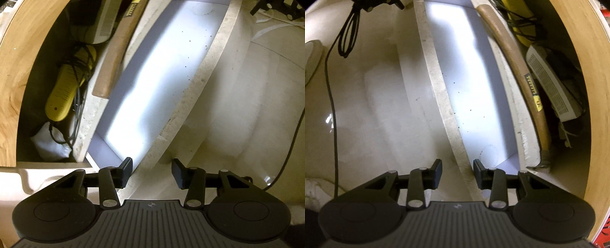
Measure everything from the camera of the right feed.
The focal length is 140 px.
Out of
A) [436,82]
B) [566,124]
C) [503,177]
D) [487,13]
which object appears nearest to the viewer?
[503,177]

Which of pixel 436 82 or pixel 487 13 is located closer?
pixel 436 82

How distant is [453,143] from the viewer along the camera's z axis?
11.8cm

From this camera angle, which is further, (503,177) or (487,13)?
(487,13)

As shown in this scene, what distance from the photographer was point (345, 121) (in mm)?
217

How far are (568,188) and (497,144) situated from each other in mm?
174

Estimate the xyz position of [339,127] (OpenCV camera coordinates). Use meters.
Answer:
(-0.233, -0.001, 0.212)

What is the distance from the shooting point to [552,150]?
224 millimetres

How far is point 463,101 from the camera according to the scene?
9.92 inches

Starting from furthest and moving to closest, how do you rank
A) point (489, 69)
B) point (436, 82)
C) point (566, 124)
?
point (489, 69), point (566, 124), point (436, 82)

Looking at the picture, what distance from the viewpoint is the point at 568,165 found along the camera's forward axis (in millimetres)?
207

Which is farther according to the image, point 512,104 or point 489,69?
point 489,69

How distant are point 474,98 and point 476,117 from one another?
0.115ft

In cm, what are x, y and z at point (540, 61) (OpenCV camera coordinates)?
(14.3, -11.4, 19.2)

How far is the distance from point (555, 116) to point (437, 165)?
0.242 m

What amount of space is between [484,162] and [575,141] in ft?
0.632

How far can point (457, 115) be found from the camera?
24.7 centimetres

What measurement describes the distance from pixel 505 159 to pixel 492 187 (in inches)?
9.93

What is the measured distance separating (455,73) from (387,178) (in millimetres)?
216

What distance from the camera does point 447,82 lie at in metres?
0.238

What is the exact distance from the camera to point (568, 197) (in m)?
0.048

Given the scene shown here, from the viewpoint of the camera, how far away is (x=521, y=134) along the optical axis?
8.08 inches

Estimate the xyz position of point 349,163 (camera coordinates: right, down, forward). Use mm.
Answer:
(-220, 72, 225)
